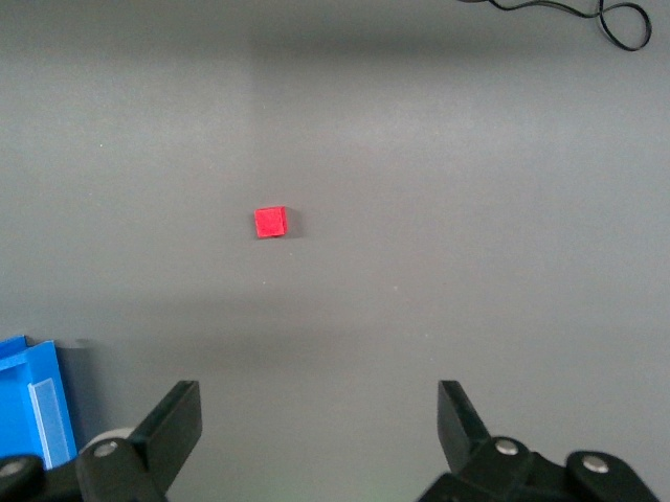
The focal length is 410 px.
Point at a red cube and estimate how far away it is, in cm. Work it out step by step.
Pixel: (270, 219)
Edges: (269, 207), (273, 237)
Apparent size = √((273 - 269)² + (237 - 207)²) = 30 px
Actual size ≈ 4.1 cm
Depth = focal length · actual size / apparent size = 410 · 4.1 / 30 = 56.0 cm
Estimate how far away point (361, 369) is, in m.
0.616
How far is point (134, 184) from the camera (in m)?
0.571
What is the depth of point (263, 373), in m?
0.619
